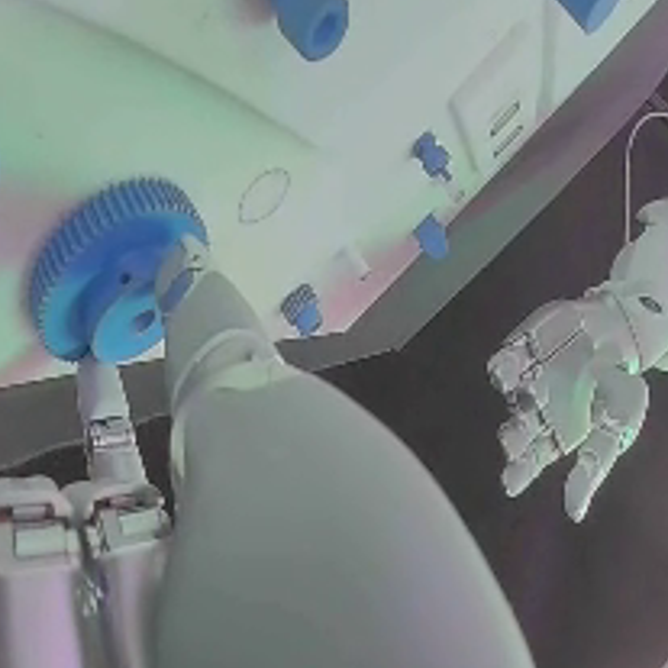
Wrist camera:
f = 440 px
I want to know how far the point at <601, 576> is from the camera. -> 100.4cm
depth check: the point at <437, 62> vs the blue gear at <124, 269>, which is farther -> the point at <437, 62>
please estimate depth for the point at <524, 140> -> 34.2cm
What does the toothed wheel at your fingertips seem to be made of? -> It seems to be made of plastic.
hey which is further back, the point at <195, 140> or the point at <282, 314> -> the point at <282, 314>
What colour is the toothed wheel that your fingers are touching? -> Blue
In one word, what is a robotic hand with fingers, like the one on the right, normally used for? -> Grasping
